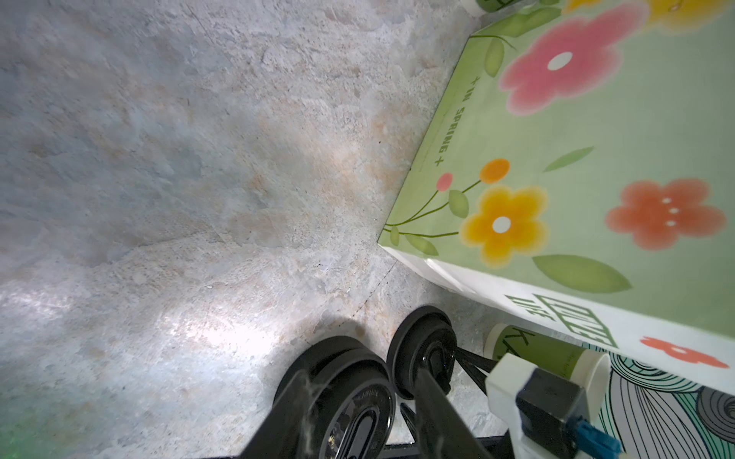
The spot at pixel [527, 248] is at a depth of 12.3 cm.
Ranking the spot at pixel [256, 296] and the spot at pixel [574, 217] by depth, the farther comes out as the spot at pixel [256, 296].
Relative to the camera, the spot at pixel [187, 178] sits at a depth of 13.8 cm.
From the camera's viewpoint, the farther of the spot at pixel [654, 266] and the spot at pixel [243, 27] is the spot at pixel [243, 27].
